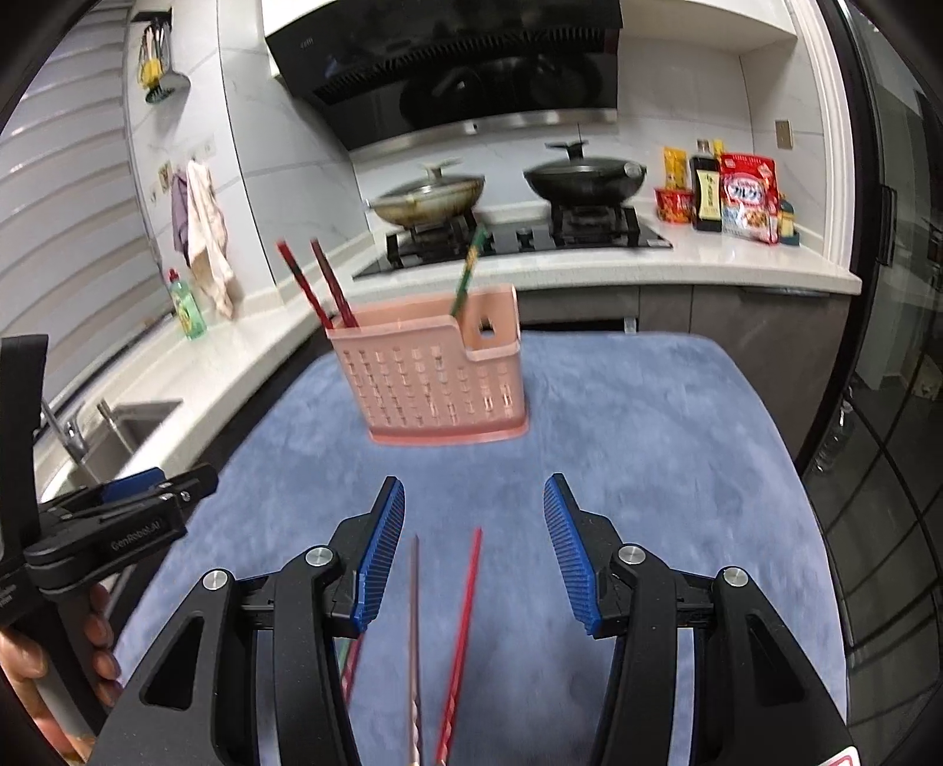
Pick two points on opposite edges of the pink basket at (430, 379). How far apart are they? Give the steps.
Physical size ≈ 16.1 cm
Edge pixels: (419, 296), (437, 444)
Apparent size = √((437 − 419)² + (444 − 296)²) = 149 px
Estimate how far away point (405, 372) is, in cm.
34.8
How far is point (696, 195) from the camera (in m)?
0.74
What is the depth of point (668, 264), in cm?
60.0
